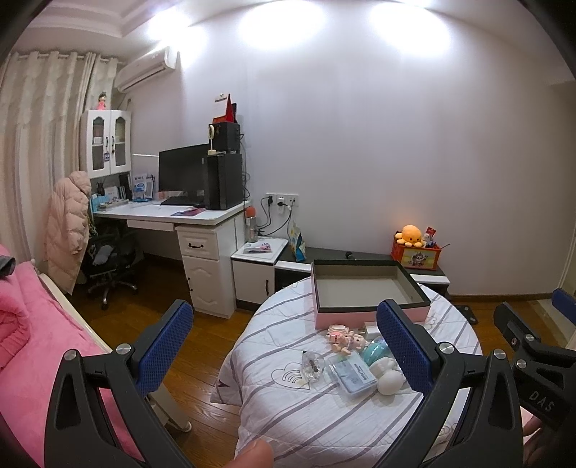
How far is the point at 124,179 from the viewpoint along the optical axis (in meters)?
1.934

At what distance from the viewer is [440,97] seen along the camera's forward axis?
1056 mm

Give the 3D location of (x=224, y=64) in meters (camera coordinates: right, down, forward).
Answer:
(-0.482, -1.419, 1.377)

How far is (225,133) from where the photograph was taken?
1.295m

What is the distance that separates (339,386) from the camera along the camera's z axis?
30.6cm

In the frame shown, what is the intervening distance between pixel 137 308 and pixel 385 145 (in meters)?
2.239

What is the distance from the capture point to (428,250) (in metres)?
1.253

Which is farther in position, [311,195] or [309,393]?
[311,195]

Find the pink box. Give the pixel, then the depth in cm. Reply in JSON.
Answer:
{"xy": [367, 315], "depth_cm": 43.7}

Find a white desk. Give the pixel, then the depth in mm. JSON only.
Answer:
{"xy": [202, 216], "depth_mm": 1269}

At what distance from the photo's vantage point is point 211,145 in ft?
4.325

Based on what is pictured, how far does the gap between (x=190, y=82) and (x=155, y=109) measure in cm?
48.0

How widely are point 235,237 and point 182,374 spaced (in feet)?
3.144

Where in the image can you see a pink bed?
(32, 346)

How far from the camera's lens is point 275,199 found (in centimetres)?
163.7

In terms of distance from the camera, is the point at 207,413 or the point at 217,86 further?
the point at 217,86

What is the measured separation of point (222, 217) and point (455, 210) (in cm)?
167.4

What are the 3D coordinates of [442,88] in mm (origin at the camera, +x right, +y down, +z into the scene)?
(1178, -1091, 1025)

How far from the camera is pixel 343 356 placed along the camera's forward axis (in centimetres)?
34.2
